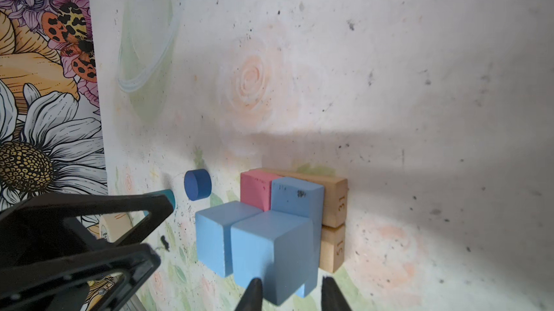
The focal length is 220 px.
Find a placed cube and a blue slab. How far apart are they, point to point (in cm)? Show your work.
Placed cube: pixel (257, 180), depth ~ 13.8 cm
Blue slab: pixel (270, 238), depth ~ 9.4 cm
Gap across the image ~ 2.4 cm
Depth gap = 13.8 - 9.4 = 4.4 cm
Straight-line distance = sqrt(gap across the image**2 + depth gap**2) = sqrt(2.4**2 + 4.4**2) = 5.0 cm
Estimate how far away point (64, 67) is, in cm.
48.5
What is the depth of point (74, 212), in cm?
13.7
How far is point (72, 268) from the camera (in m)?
0.098
